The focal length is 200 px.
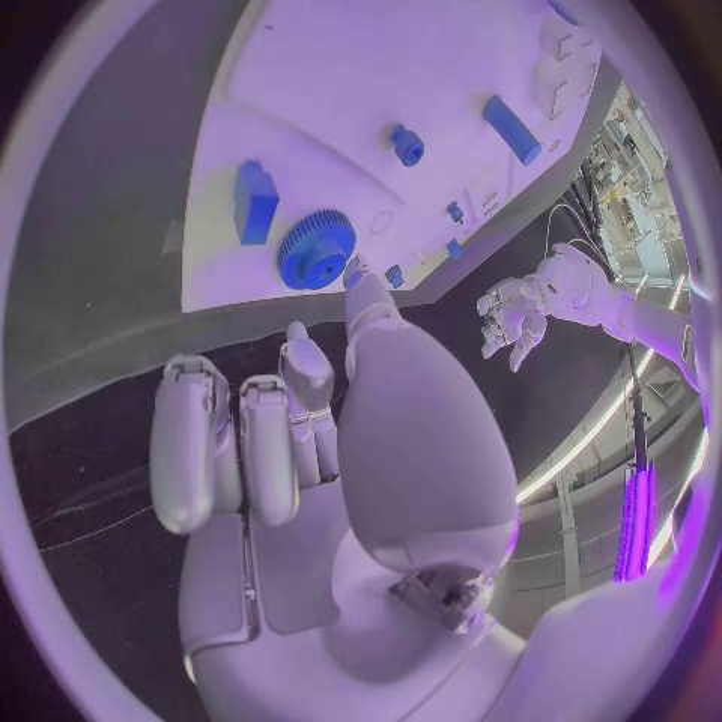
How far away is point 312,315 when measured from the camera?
10.01 inches

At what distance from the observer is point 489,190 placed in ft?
0.57

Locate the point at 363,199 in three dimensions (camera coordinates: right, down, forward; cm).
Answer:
(0.6, -9.1, 12.5)

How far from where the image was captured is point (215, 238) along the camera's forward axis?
0.09m

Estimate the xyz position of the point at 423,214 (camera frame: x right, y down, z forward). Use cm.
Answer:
(7.1, -11.9, 17.9)

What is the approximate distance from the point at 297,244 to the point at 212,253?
2.02 inches

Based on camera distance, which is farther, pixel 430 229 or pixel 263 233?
pixel 430 229

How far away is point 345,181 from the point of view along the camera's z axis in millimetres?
104

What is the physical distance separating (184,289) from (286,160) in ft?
0.29

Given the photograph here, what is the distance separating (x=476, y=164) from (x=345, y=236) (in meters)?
0.15

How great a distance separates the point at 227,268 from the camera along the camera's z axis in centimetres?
11.1

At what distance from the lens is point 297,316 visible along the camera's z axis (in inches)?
9.15

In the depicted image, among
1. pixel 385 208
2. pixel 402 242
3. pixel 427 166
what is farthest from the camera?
pixel 402 242

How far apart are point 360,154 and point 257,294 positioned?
0.376 ft

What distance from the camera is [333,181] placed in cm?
10.0

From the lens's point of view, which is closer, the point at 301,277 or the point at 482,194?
the point at 301,277

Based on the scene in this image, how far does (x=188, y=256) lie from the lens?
3.30 inches

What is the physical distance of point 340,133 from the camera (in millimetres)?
68

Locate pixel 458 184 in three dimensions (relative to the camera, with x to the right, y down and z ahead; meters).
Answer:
(0.103, -0.140, 0.156)

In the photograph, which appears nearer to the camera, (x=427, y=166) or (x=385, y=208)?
(x=427, y=166)

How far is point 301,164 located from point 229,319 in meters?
0.13

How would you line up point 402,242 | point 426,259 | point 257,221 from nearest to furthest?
1. point 257,221
2. point 402,242
3. point 426,259

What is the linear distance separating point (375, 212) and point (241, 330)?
0.500 feet
